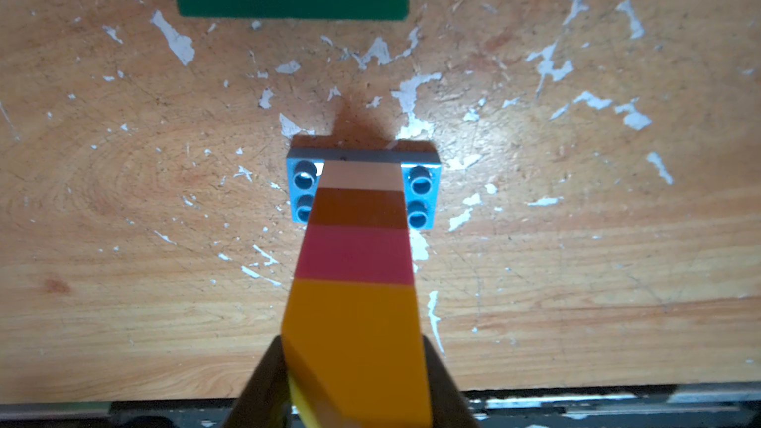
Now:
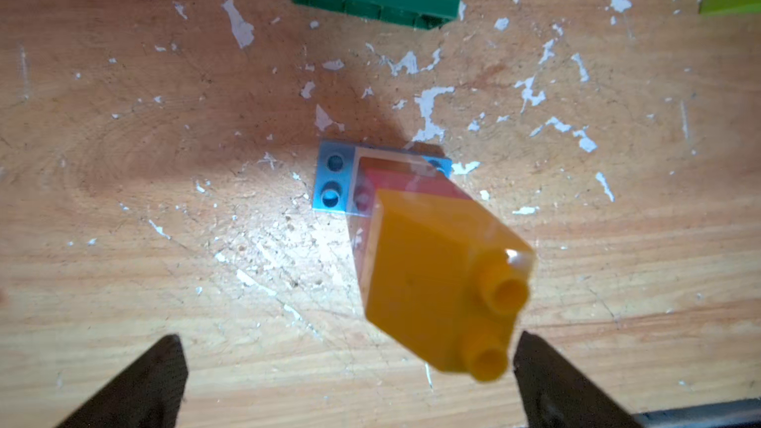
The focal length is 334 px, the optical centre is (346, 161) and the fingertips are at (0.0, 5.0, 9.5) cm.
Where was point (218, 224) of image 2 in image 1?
[213, 231]
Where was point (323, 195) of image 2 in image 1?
[299, 208]
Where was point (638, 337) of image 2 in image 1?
[693, 320]
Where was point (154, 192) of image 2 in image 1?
[150, 208]
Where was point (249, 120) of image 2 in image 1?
[215, 137]
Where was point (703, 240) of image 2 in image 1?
out of view
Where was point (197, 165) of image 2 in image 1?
[179, 183]
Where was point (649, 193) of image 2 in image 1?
[730, 171]
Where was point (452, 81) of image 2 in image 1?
[438, 65]
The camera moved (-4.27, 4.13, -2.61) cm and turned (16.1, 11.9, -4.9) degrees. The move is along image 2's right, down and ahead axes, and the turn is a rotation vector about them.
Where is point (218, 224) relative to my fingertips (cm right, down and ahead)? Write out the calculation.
Match in image 1: (213, 231)
Lens distortion: small
With the camera's turn undone = (213, 231) rotated by (-16.1, -11.9, 4.9) degrees = (91, 336)
Shift in x = 91 - 218 = -127 px
Pixels from centre = 91 - 346 = -255 px
Depth = (focal length * move right - pixels from centre * move ahead) / shift = (334 * (-4.27) - (-255) * (-2.61)) / (-127) = (-1426.18 - 665.55) / (-127) = -2091.73 / (-127) = 16.5 cm
Right of the camera: about -6.3 cm
Down from the camera: about 2.9 cm
From the fingertips = (right, down, depth) - fingertips = (-6.3, 2.9, 16.5) - (0.0, 5.0, 9.5) = (-6.3, -2.1, 7.0) cm
If I closed now, would that point be between the fingertips? no
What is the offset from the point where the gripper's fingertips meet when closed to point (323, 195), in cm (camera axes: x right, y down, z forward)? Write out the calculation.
Match in image 1: (299, 208)
Lens distortion: small
With the camera's turn undone = (299, 208) rotated by (-16.1, -11.9, 4.9) degrees = (208, 308)
Shift in x = 208 - 323 = -115 px
Pixels from centre = 208 - 346 = -138 px
Depth = (focal length * move right - pixels from centre * move ahead) / shift = (334 * (-4.27) - (-138) * (-2.61)) / (-115) = (-1426.18 - 360.18) / (-115) = -1786.36 / (-115) = 15.5 cm
Right of the camera = (x - centre x) * depth / focal length = (323 - 346) * 15.5 / 334 = -1.1 cm
Down from the camera = (y - centre y) * depth / focal length = (195 - 161) * 15.5 / 334 = 1.6 cm
From the fingertips = (right, down, depth) - fingertips = (-1.1, 1.6, 15.5) - (0.0, 5.0, 9.5) = (-1.1, -3.4, 6.0) cm
If I closed now, would that point be between the fingertips? no
